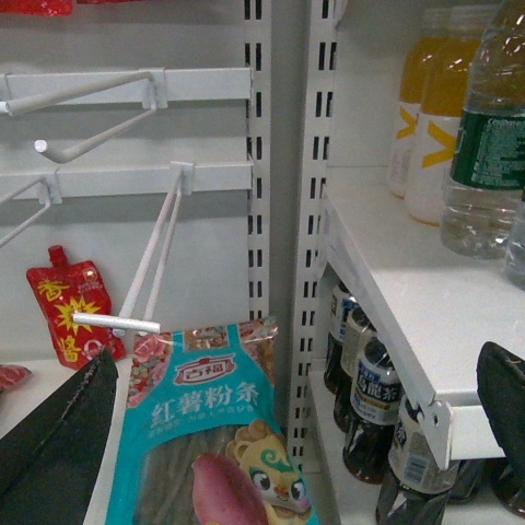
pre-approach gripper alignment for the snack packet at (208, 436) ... left by 5.7 centimetres, then down by 30.0 centimetres
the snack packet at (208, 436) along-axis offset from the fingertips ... 22.4 centimetres
